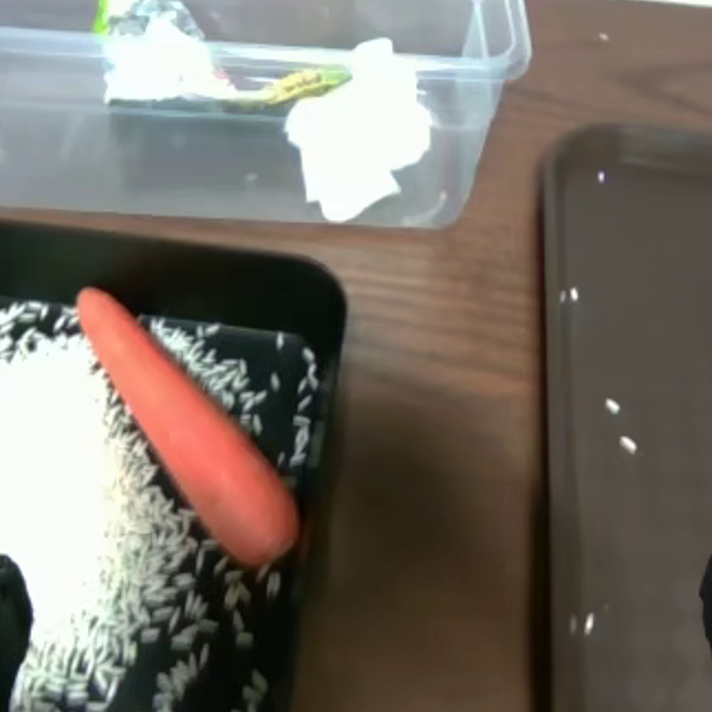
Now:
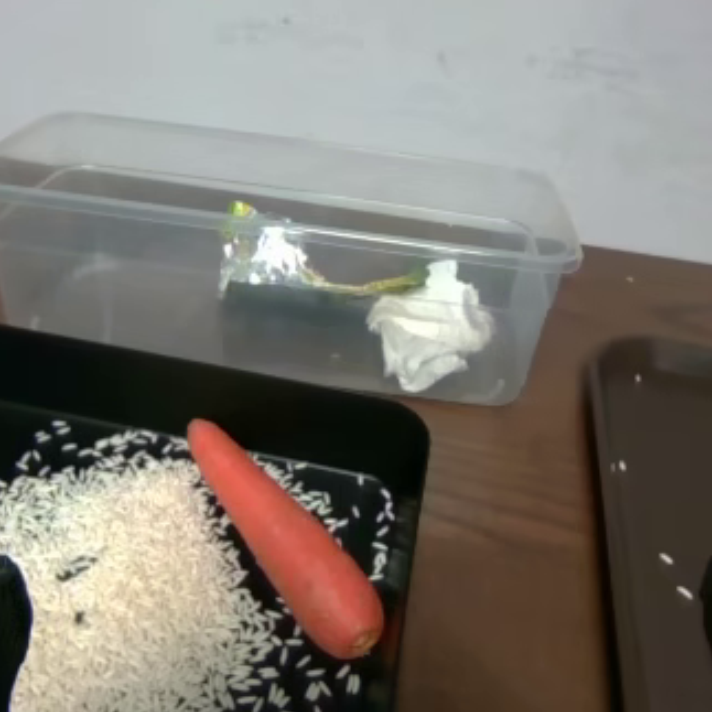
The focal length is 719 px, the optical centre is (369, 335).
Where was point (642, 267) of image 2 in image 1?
[619, 18]
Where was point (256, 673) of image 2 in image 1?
[172, 581]
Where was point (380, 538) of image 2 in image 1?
[302, 411]
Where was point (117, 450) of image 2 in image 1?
[3, 331]
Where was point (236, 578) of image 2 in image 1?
[146, 475]
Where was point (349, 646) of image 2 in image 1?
[262, 557]
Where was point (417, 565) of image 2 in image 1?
[343, 437]
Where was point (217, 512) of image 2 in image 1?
[119, 400]
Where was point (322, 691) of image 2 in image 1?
[242, 593]
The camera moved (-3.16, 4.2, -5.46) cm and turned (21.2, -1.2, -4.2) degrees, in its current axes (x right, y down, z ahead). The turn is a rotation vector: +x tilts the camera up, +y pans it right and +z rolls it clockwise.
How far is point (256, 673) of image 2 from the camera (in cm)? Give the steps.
Same point in image 1: (172, 581)
Lens distortion: small
Without the rotation = (172, 581) rotated by (-21.2, 1.2, 4.2) degrees = (112, 916)
Shift in y = 916 - 673 = 243 px
Pixels from centre = 916 - 335 = 581 px
Depth = (focal length · move down - pixels from centre · move ahead) / shift = (719 · 4.2 - 581 · (-5.46)) / 243 = (3019.8 - (-3172.26)) / 243 = 6192.06 / 243 = 25.5 cm
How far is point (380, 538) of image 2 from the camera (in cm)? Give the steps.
Same point in image 1: (302, 411)
Lens distortion: small
Without the rotation = (302, 411) rotated by (-21.2, 1.2, 4.2) degrees = (294, 699)
Shift in y = 699 - 538 = 161 px
Pixels from centre = 699 - 335 = 364 px
Depth = (focal length · move down - pixels from centre · move ahead) / shift = (719 · 4.2 - 364 · (-5.46)) / 161 = (3019.8 - (-1987.44)) / 161 = 5007.24 / 161 = 31.1 cm
